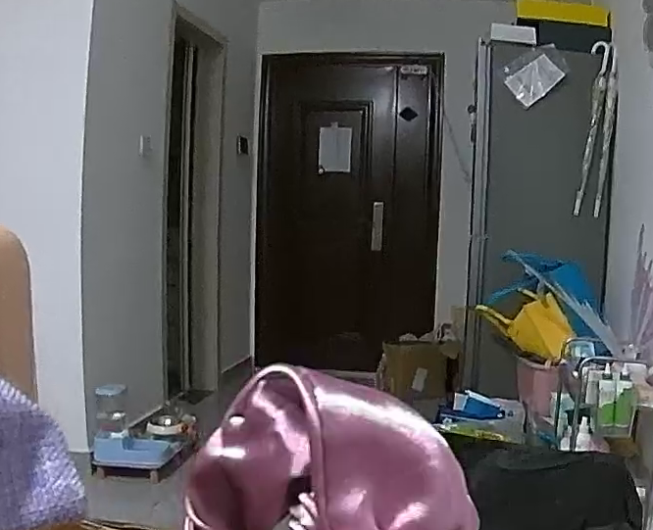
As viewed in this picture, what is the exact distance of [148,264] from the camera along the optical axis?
335.8 centimetres

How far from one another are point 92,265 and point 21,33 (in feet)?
3.359

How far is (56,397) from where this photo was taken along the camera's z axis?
2771 millimetres

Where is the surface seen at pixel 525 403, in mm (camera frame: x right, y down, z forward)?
(741, 500, 2624)

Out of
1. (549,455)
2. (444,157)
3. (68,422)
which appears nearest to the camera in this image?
(549,455)

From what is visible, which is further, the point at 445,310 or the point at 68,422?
the point at 445,310

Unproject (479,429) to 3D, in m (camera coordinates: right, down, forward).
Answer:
(0.564, 0.594, 2.591)

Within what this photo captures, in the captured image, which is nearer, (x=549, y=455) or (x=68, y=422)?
(x=549, y=455)

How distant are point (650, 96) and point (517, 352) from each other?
1.092 metres

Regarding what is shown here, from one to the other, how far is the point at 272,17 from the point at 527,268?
292.2 centimetres

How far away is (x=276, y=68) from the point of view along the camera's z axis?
15.782ft

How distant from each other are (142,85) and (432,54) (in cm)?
213.9

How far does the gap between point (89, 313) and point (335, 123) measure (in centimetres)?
247.0

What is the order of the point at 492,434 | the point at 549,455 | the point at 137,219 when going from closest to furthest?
the point at 549,455, the point at 492,434, the point at 137,219

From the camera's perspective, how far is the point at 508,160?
2865mm

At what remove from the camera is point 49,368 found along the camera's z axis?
2.764 meters

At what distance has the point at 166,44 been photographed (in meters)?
3.404

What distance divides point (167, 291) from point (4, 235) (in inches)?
124.12

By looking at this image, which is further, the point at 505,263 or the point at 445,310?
the point at 445,310

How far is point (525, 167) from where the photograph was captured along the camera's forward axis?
285.6cm

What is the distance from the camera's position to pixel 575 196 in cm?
283.1

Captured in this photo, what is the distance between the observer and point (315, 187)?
4828 millimetres

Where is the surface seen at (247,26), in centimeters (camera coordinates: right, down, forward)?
(-51.7, -160.1, 465.6)
